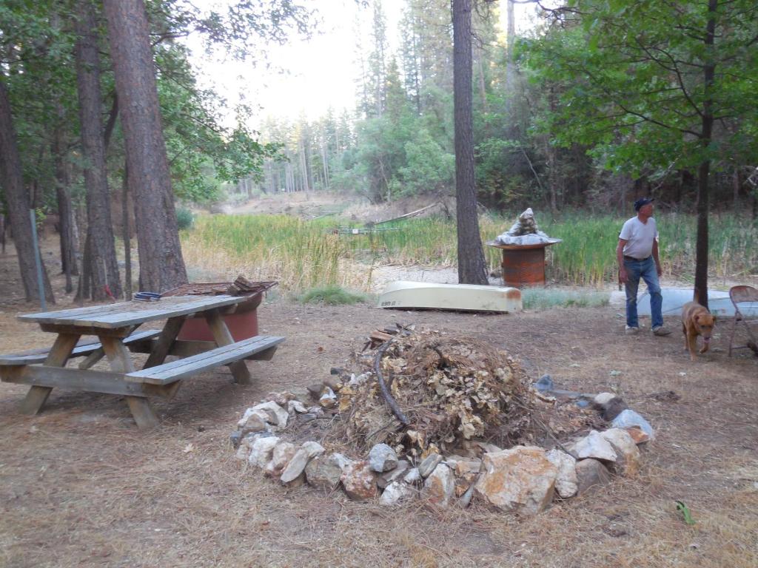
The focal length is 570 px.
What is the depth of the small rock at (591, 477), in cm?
284.2
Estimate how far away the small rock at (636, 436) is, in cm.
321.3
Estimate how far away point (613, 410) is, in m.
3.656
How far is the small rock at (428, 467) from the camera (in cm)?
284.4
